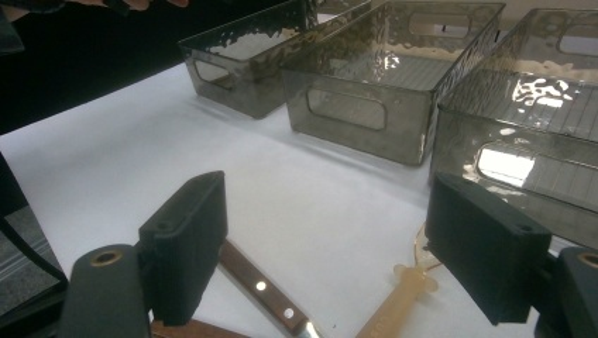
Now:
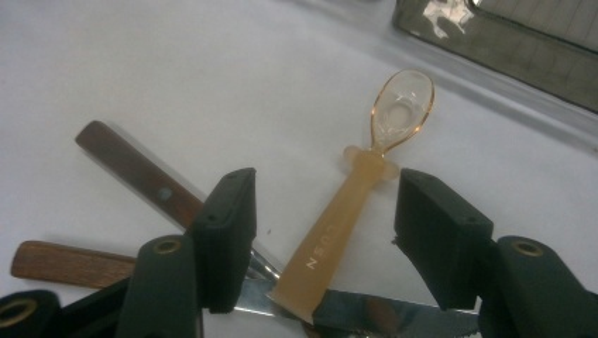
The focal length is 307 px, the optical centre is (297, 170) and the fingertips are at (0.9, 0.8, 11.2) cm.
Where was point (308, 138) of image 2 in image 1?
[365, 258]
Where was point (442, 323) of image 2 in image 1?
out of view
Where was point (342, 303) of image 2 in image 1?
out of view
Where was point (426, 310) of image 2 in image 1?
out of view
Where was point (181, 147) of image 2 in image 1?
[273, 257]
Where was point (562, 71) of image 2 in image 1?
[568, 221]
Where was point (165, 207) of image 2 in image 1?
[259, 297]
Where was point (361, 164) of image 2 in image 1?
[406, 278]
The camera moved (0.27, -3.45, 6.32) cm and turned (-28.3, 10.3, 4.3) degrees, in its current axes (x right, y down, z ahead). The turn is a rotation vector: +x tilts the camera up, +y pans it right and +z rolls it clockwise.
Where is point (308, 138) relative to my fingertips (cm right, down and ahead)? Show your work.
In image 1: (365, 258)
Lens distortion: small
Corrected for the turn = (365, 258) rotated by (28.3, -10.3, -4.3) degrees = (308, 99)
Shift in y = 99 − 138 = -39 px
Pixels from centre = 99 − 170 = -71 px
Depth = (focal length × move down − pixels from centre × move ahead) ÷ shift = (307 × (-3.45) − (-71) × 6.32) ÷ (-39) = (-1059.15 − (-448.72)) ÷ (-39) = -610.43 ÷ (-39) = 15.7 cm
Right of the camera = (x − centre x) × depth ÷ focal length = (308 − 297) × 15.7 ÷ 307 = 0.6 cm
Down from the camera = (y − centre y) × depth ÷ focal length = (138 − 170) × 15.7 ÷ 307 = -1.6 cm
Offset = (right, down, depth) − fingertips = (0.6, -1.6, 15.7) − (0.9, 0.8, 11.2) = (-0.3, -2.4, 4.5) cm
Would closing now pinch that exact spot? no
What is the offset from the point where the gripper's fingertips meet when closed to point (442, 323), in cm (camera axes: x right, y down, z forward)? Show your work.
In image 1: out of view, so can't triangulate
Estimated depth ≈ 11.9 cm
Right of the camera = (x − centre x) × depth ÷ focal length = (442 − 297) × 11.9 ÷ 307 = 5.6 cm
Down from the camera = (y − centre y) × depth ÷ focal length = (323 − 170) × 11.9 ÷ 307 = 5.9 cm
Offset = (right, down, depth) − fingertips = (5.6, 5.9, 11.9) − (0.9, 0.8, 11.2) = (4.7, 5.1, 0.7) cm
Would closing now pinch that exact spot? no
